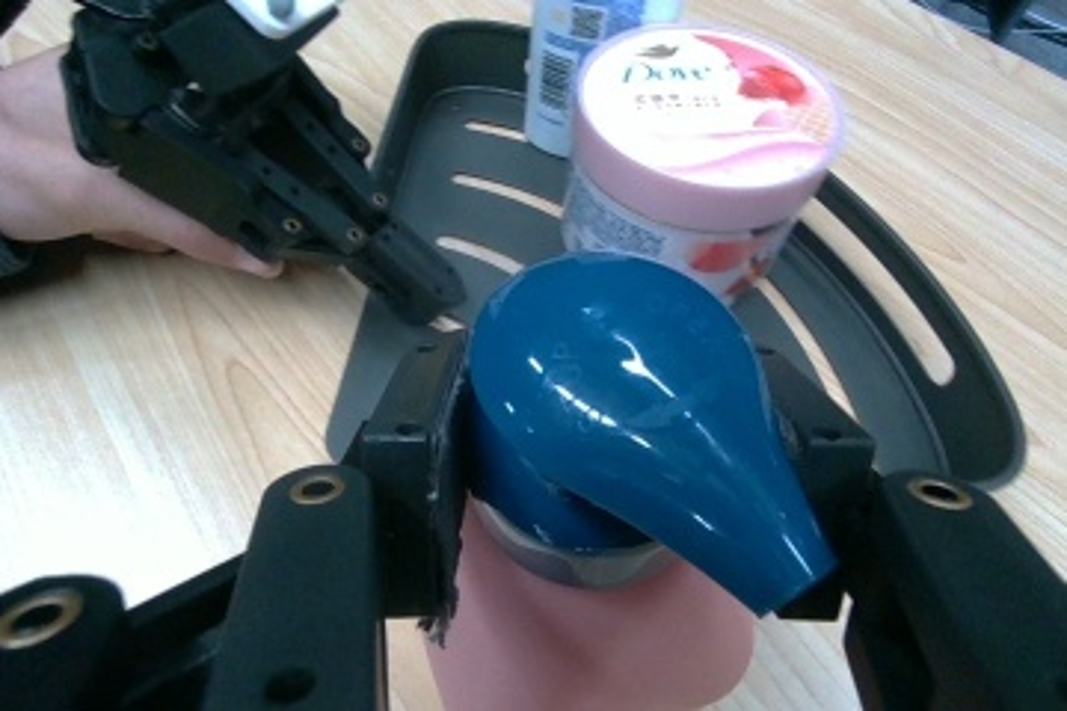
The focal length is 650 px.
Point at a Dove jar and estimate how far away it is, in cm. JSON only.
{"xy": [706, 111], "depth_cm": 22.5}
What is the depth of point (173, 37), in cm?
16.7
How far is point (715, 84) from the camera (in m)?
0.234
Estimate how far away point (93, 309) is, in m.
0.252
